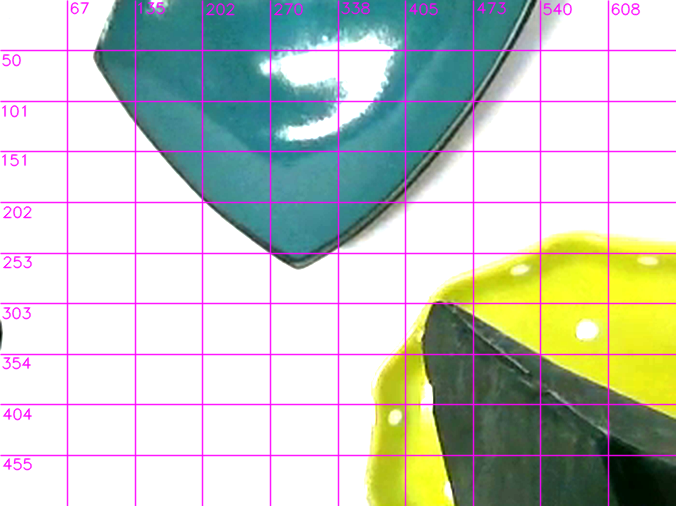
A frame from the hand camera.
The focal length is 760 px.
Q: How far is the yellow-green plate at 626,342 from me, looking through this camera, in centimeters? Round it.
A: Close to 28 centimetres.
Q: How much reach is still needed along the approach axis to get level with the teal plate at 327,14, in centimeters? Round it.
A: Still 20 centimetres.
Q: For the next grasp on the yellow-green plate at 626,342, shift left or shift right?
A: Should be right.
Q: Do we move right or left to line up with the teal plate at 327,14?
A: Looks like right.
